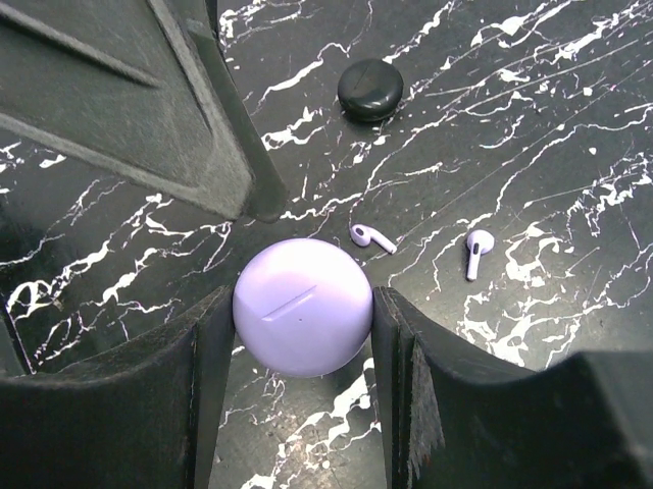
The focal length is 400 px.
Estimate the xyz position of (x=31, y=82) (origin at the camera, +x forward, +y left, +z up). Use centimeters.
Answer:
(9.8, 7.3, 4.1)

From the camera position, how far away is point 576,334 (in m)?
0.243

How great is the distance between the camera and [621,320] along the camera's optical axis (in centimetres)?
24.2

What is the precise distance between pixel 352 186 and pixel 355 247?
1.80 inches

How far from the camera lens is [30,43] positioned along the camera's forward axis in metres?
0.096

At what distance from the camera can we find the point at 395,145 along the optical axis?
0.298 meters

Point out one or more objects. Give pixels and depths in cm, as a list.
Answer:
- black puck (369,89): 29.1 cm
- charging case (303,321): 13.1 cm

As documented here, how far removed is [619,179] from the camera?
10.51 inches

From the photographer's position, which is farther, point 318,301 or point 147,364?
point 318,301

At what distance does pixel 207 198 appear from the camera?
112mm

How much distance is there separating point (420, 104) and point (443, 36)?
0.220 feet

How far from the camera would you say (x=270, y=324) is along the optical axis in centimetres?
13.1

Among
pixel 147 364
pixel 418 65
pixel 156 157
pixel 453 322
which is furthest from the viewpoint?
pixel 418 65

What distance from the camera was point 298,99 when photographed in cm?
32.2

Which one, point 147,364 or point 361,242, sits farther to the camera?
point 361,242

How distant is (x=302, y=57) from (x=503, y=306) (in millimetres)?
250

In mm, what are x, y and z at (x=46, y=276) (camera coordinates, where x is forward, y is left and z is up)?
(308, 218, -22)

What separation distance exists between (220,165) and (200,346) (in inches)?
1.93
